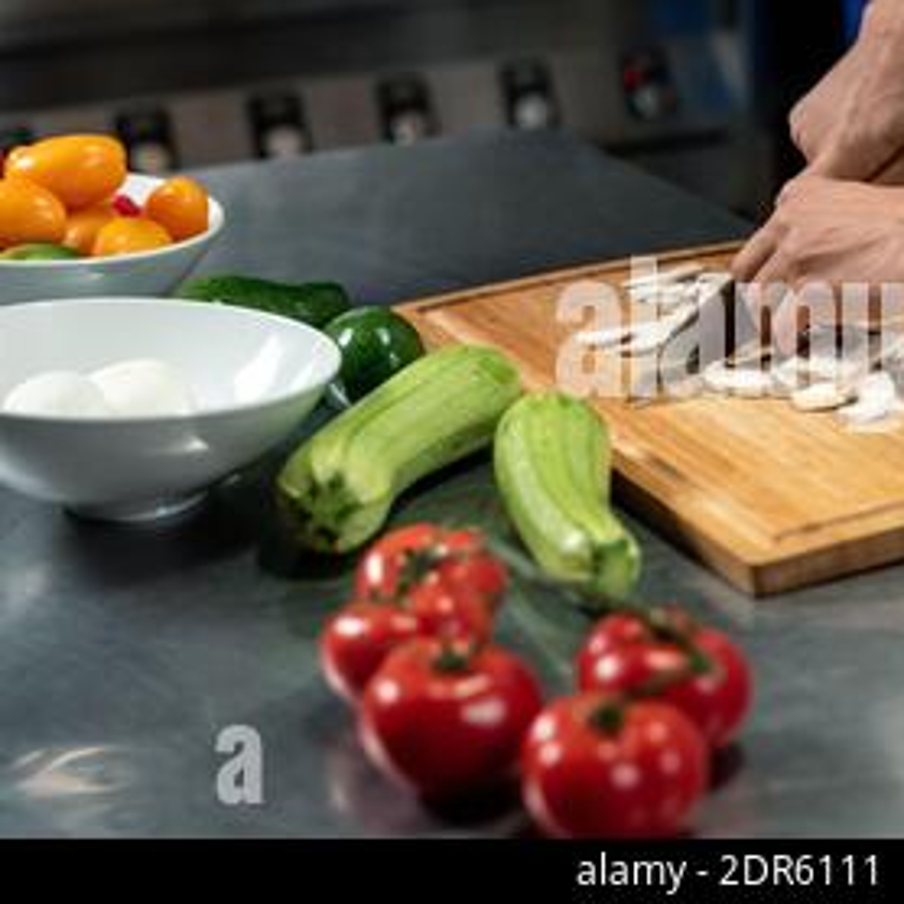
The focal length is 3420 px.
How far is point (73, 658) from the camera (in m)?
1.567
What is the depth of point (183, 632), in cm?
158.6
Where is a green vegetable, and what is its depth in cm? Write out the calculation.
Location: (395, 443)
Edges: (291, 525), (505, 359)
Apparent size = sqrt((505 - 291)^2 + (525 - 359)^2) = 271 px
Real size ≈ 13.3 cm
Distance from the camera = focal length * real size / apparent size = 3420 * 13.3 / 271 = 167.8 cm
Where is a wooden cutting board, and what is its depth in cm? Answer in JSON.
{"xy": [879, 482], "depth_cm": 168.1}
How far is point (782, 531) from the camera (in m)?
1.628
